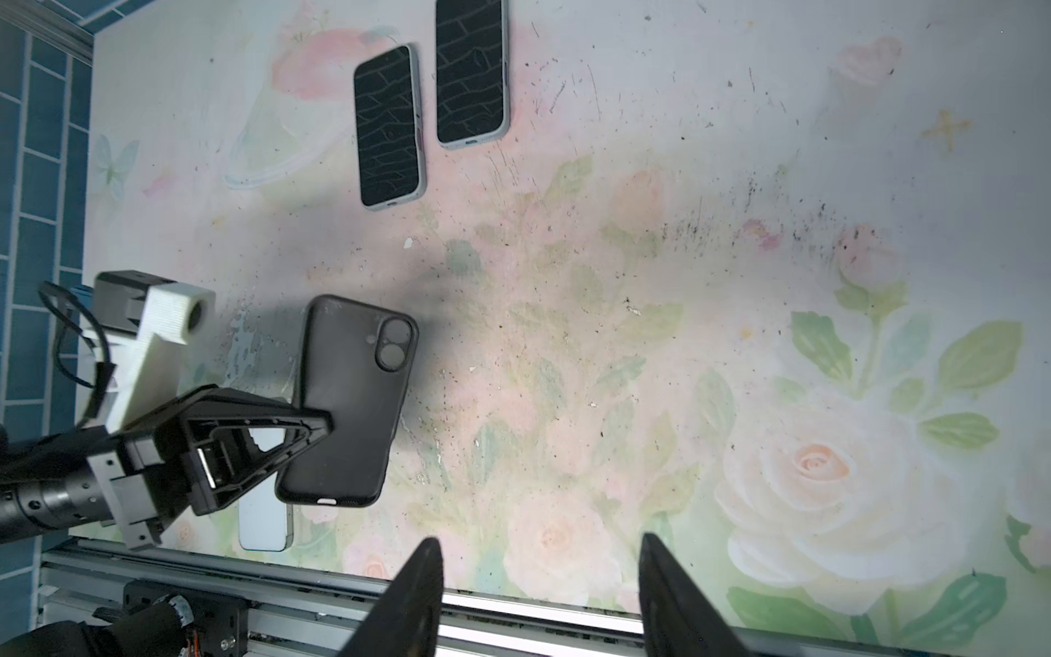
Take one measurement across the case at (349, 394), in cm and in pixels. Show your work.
Physical span ≈ 14.0 cm
Edge pixels: (330, 504), (366, 303)
Span in pixels = √((366 - 330)² + (504 - 303)²) = 204 px
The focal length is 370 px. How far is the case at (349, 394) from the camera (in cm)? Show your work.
Distance from the camera = focal length × physical span / span in pixels = 370 × 14.0 / 204 = 25.4 cm
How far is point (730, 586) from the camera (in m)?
0.267
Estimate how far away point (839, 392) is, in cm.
25.5
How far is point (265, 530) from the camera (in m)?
0.394
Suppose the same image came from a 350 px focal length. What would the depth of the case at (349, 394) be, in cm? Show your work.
Distance from the camera = focal length × physical span / span in pixels = 350 × 14.0 / 204 = 24.0 cm
